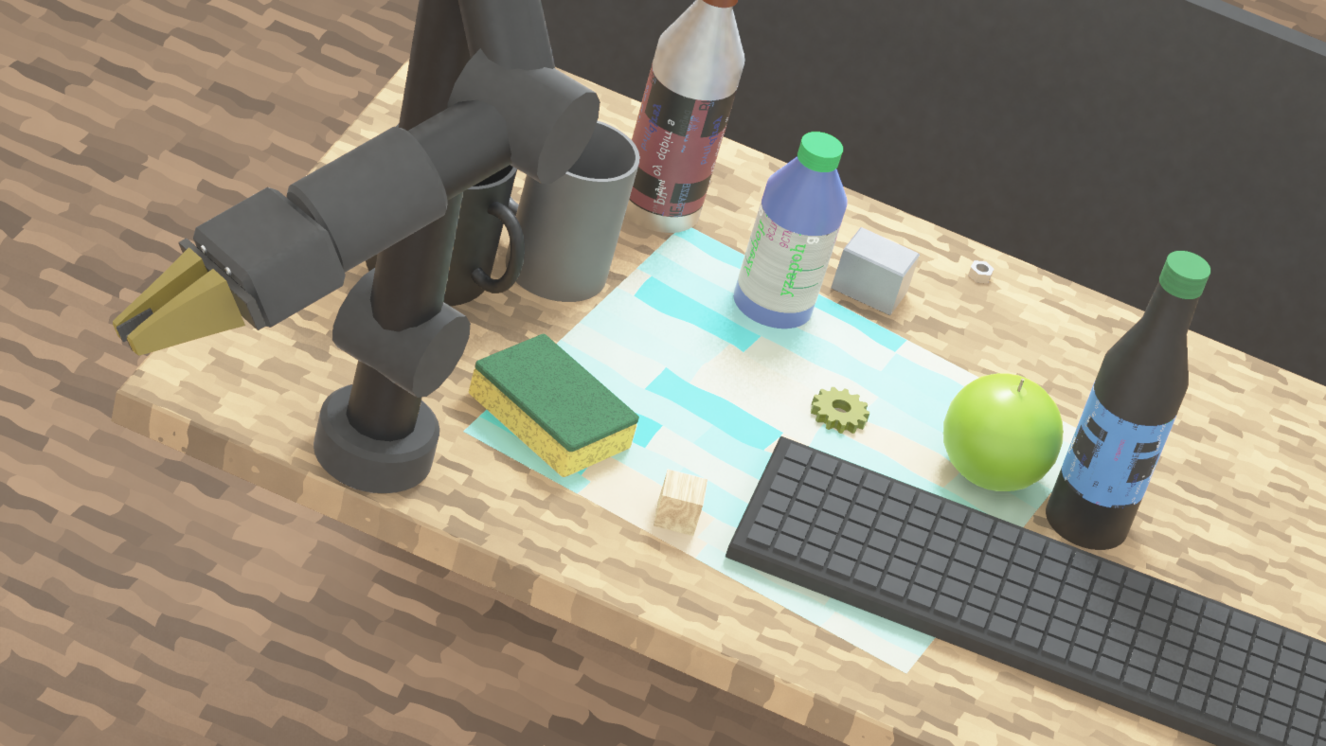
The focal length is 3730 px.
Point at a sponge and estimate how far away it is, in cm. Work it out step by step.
Pixel: (553, 404)
Edges: (496, 353), (610, 455)
Size in pixels = sqrt((610 - 496)^2 + (455 - 353)^2) = 153 px
Physical size: about 10.7 cm
Distance = focal length * physical size / size in pixels = 3730 * 10.7 / 153 = 260.9 cm
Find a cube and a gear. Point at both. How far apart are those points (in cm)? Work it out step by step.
Cube: pixel (680, 502), depth: about 248.2 cm
Gear: pixel (835, 417), depth: about 261.7 cm
Gap across the image: about 12.3 cm
Depth gap = 261.7 - 248.2 = 13.5 cm
Distance = sqrt(gap across the image^2 + depth gap^2) = sqrt(12.3^2 + 13.5^2) = 18.3 cm
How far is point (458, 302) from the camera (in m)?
2.631
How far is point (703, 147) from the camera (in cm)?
270.9
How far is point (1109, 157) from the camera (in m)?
2.990
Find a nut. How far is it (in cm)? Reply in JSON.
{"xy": [980, 272], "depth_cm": 279.1}
